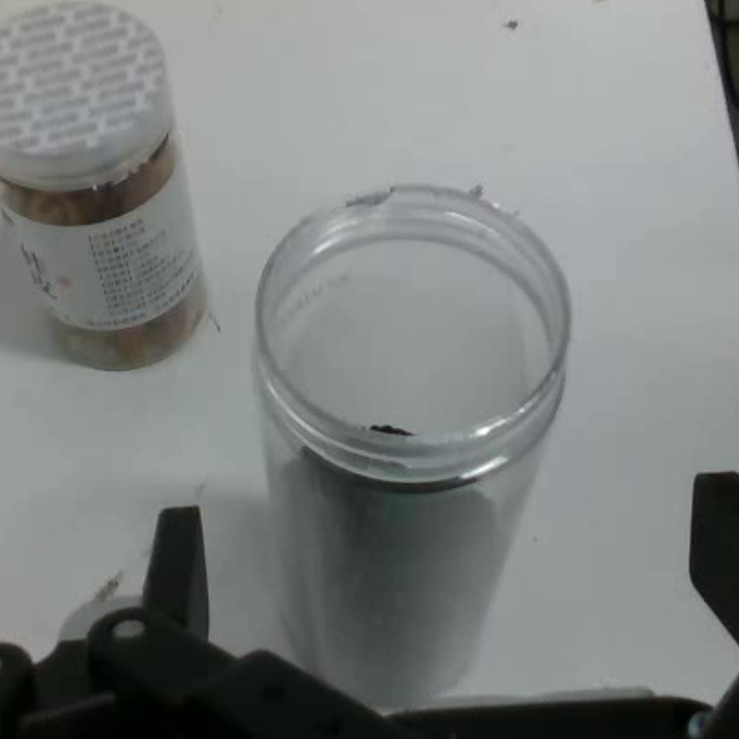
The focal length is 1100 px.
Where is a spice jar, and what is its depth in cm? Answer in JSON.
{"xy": [64, 99], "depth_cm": 32.8}
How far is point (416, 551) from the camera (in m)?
0.241
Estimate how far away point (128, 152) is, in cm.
32.8
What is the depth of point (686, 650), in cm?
35.2
